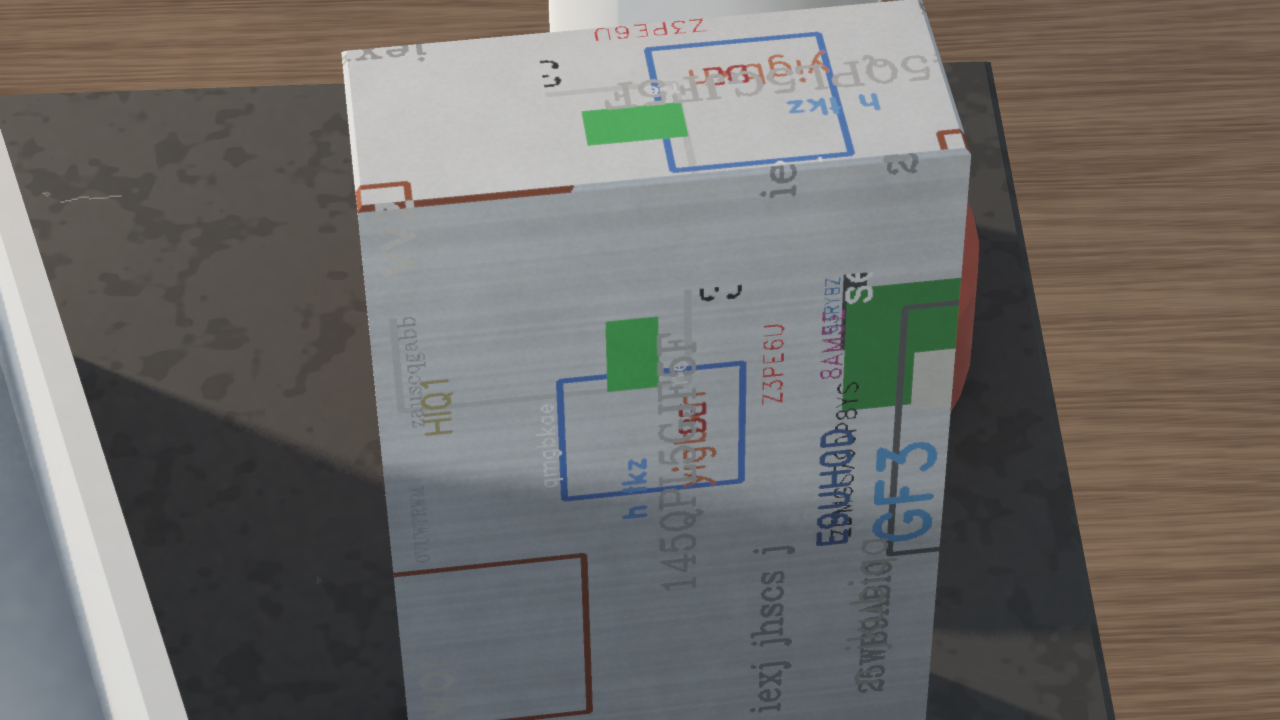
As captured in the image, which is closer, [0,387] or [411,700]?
[411,700]

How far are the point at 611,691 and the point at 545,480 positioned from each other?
0.058 meters

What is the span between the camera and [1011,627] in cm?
63.6

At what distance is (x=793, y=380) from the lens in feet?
1.701

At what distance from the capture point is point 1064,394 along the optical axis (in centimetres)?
175.3

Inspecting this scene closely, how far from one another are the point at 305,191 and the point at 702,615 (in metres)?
0.217

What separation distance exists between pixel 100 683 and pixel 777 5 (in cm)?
18.1

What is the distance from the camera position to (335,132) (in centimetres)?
75.0

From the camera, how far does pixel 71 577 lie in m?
0.607

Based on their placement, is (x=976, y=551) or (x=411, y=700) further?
(x=976, y=551)

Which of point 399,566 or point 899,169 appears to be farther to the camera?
point 399,566

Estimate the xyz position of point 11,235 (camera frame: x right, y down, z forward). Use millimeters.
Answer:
(-109, -22, 545)

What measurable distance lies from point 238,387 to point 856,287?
0.724 ft

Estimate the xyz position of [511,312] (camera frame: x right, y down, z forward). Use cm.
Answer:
(-2.0, -0.8, 50.0)

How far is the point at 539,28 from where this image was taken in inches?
78.45

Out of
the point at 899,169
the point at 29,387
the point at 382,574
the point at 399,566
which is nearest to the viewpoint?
the point at 899,169

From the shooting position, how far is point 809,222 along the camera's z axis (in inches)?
19.47

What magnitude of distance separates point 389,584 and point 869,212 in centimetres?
18.9

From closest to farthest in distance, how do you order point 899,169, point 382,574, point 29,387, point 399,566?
point 899,169, point 399,566, point 29,387, point 382,574

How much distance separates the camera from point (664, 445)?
0.525 metres

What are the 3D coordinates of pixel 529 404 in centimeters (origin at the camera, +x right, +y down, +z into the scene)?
(-1.8, 0.7, 51.4)

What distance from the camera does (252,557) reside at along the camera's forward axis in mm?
653

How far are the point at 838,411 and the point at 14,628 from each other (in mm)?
199
